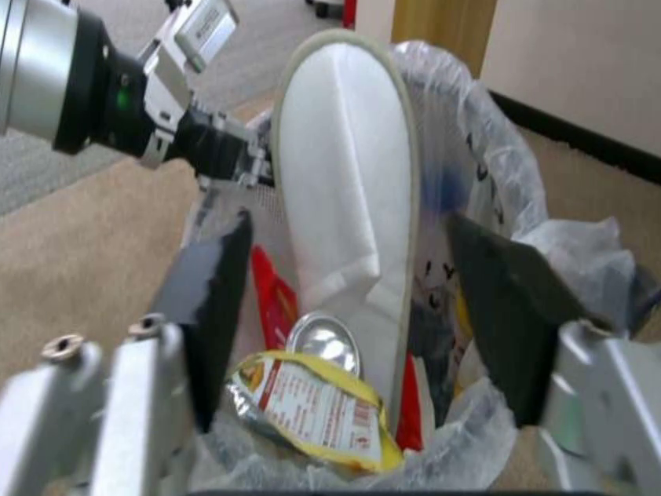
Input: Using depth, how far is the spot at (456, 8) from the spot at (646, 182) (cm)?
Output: Around 70.6 cm, point to point.
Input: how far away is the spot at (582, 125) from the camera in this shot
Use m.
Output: Roughly 1.095 m from the viewpoint.
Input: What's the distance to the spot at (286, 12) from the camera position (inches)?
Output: Depth: 67.3 in.
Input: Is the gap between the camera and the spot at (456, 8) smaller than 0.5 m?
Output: No
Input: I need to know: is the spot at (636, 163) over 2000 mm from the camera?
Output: No
